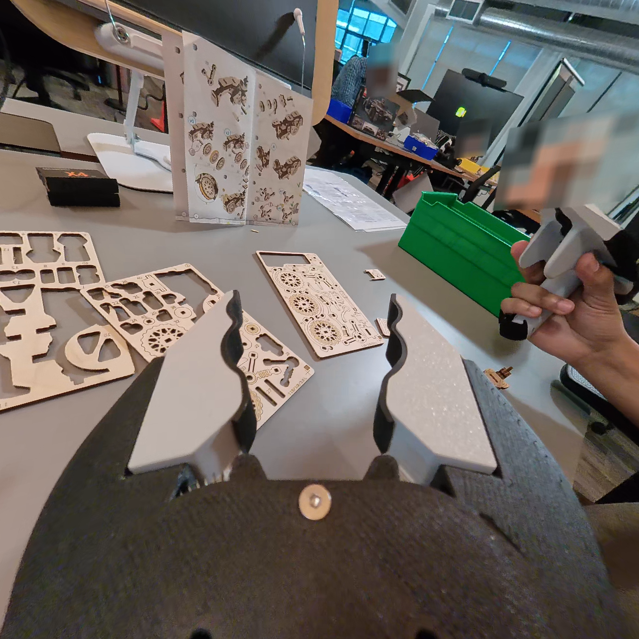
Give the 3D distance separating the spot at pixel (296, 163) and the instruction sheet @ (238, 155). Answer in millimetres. Approximately 91 millimetres.
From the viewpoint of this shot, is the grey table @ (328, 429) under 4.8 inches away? No
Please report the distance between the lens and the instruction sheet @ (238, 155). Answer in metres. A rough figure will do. Its depth is about 0.32 metres.
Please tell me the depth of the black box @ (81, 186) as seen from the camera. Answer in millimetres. 260 millimetres.
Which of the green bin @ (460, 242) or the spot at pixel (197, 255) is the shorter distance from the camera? the spot at pixel (197, 255)
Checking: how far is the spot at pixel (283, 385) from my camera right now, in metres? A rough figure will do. It's roughly 0.21 metres from the lens.
